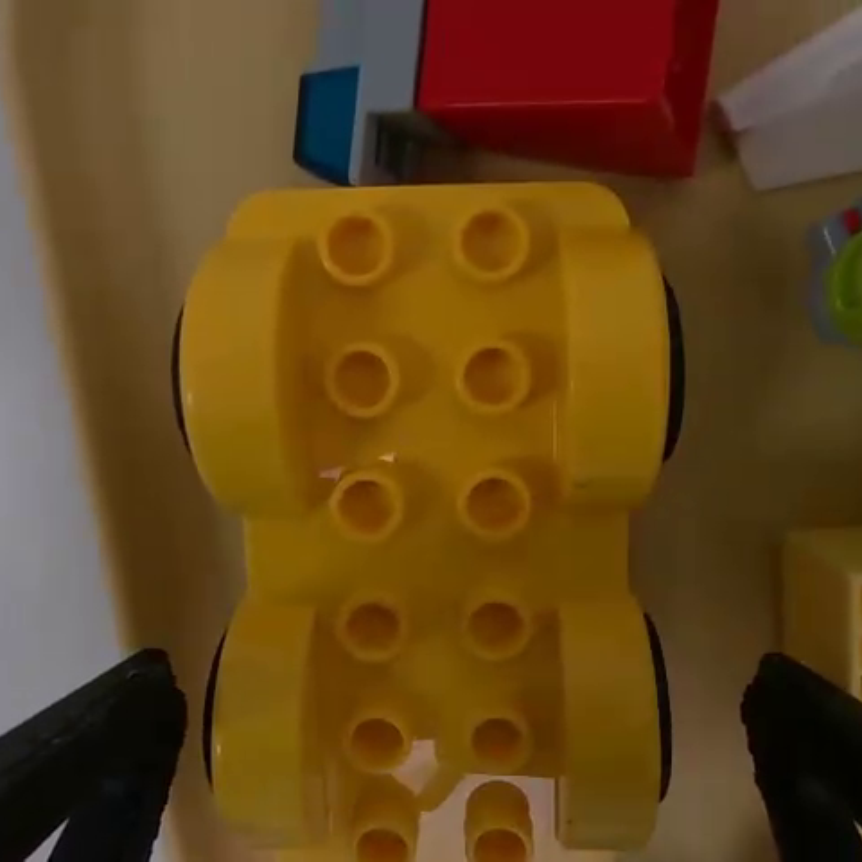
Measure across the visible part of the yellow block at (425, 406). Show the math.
Actual size ~ 7.9 cm
Edge pixels: (419, 188), (438, 802)
Size in the image = sqrt((438 - 419)**2 + (802 - 188)**2) = 614 px
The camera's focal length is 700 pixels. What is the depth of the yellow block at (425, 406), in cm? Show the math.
Distance from the camera = focal length * actual size / size in the image = 700 * 7.9 / 614 = 9.0 cm
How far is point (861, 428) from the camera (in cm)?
11.1
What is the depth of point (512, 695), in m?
0.09
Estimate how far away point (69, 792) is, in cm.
6.9
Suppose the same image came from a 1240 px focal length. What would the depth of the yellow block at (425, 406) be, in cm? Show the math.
Distance from the camera = focal length * actual size / size in the image = 1240 * 7.9 / 614 = 16.0 cm
